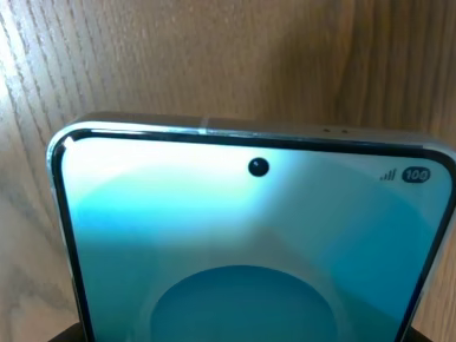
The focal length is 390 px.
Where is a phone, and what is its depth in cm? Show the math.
Pixel: (255, 230)
Edges: (71, 268), (431, 268)
Size in the image = 431 − 71 = 360 px
Real size ≈ 7.2 cm
Depth = focal length × real size ÷ size in the image = 390 × 7.2 ÷ 360 = 7.8 cm
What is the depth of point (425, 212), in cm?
6.8
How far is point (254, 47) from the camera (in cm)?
20.4
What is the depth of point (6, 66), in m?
0.187
